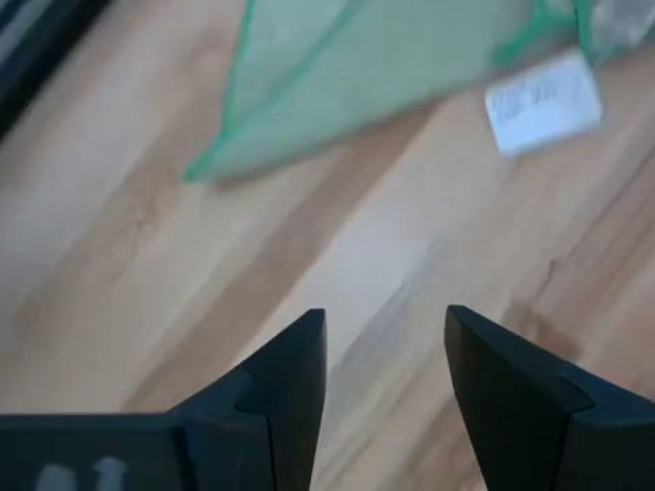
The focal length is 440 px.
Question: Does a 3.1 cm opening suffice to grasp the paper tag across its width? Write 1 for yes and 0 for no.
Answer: 0

